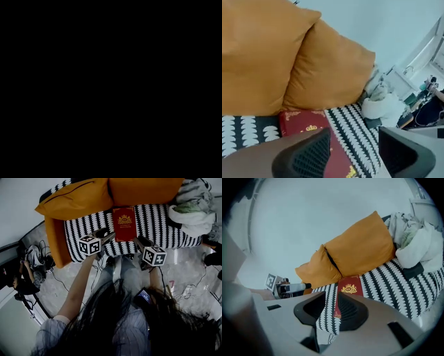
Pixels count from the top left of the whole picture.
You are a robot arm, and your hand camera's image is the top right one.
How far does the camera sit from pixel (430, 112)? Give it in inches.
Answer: The depth is 31.7 in.
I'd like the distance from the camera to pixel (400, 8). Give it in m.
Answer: 0.437 m from the camera.
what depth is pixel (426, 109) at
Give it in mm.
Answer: Pixel (426, 109) sits about 863 mm away.
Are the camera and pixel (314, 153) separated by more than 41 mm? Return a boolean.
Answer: True
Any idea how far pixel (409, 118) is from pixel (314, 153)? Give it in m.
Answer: About 1.064 m.
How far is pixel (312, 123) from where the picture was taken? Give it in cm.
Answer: About 33.5 cm.
